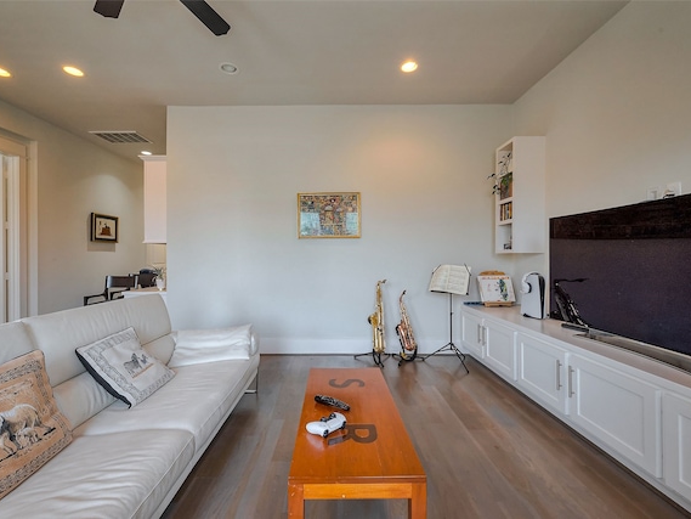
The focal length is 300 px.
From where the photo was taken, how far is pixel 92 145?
4644mm

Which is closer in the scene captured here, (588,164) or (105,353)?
(105,353)

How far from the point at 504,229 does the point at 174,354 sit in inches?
137

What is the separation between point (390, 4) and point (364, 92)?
1.20m

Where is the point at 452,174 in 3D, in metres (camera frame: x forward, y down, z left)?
(3.65, -1.01, -1.26)

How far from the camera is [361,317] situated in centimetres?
364

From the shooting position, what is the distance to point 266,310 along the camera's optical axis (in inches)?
142

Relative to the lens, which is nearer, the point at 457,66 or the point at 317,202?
the point at 457,66

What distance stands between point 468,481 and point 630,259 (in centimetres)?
159

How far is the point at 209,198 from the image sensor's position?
3.56 metres

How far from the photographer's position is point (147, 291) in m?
3.68

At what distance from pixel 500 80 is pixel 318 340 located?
339 cm

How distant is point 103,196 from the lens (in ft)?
16.0

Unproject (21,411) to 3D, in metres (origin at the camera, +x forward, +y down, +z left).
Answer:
(1.06, 0.56, 1.19)

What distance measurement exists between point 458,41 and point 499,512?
3121 millimetres

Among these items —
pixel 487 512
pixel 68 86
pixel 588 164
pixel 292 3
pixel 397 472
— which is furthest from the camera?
pixel 68 86

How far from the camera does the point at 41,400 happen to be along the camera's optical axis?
116cm

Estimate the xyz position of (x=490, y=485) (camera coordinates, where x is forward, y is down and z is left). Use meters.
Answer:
(1.57, 1.15, -0.73)

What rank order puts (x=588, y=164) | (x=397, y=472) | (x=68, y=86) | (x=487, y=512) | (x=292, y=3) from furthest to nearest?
(x=68, y=86) → (x=588, y=164) → (x=292, y=3) → (x=487, y=512) → (x=397, y=472)

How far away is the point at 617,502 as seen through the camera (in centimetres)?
150

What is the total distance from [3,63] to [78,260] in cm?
270

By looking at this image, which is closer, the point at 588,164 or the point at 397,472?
the point at 397,472

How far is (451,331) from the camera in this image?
362 centimetres
